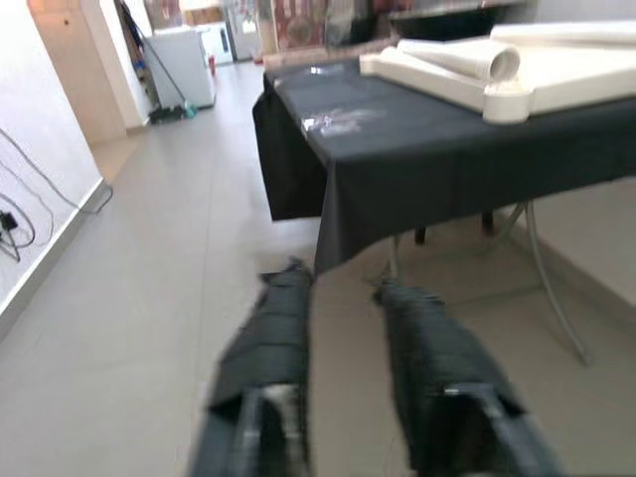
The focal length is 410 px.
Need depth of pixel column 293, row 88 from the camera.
Somewhere near 0.884 m.

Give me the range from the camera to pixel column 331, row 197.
It's about 0.479 m away.

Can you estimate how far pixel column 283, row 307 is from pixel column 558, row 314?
Estimated: 1.189 m.

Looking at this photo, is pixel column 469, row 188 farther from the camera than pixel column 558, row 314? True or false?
false

